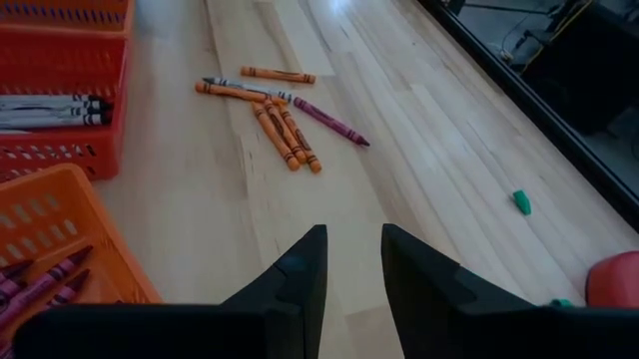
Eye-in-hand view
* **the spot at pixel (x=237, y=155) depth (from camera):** 28.5 cm
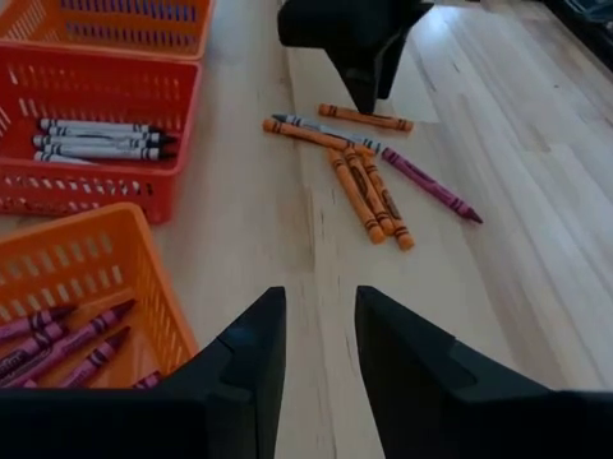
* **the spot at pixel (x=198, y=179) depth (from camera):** 29.4 cm
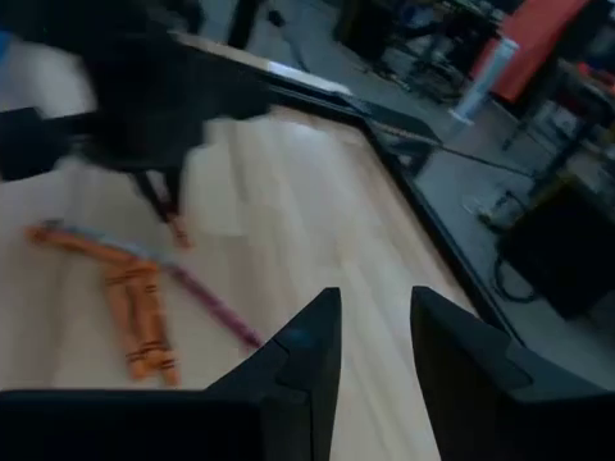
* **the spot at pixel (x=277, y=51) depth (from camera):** 329.3 cm
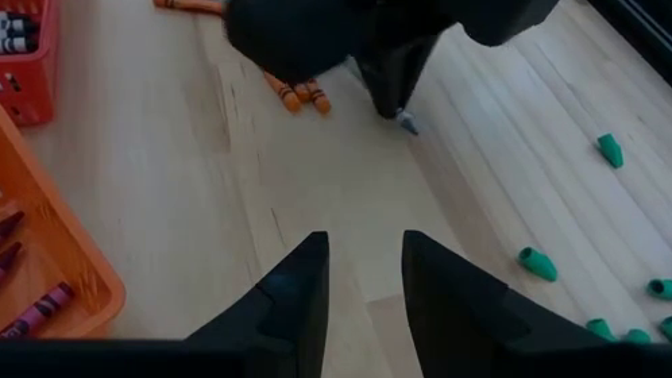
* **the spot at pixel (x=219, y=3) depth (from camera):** 31.1 cm
